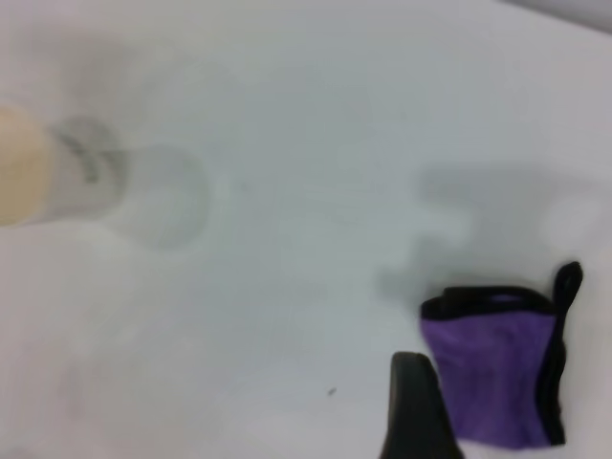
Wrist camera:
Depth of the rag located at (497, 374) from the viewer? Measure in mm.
446 millimetres.
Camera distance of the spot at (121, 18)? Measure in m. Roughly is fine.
0.51 metres.
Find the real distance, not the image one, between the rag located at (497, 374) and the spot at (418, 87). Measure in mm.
232 millimetres.
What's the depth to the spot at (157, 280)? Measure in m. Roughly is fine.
0.51 metres.
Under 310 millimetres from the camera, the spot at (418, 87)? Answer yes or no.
No.
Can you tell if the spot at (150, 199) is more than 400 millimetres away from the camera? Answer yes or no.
Yes.
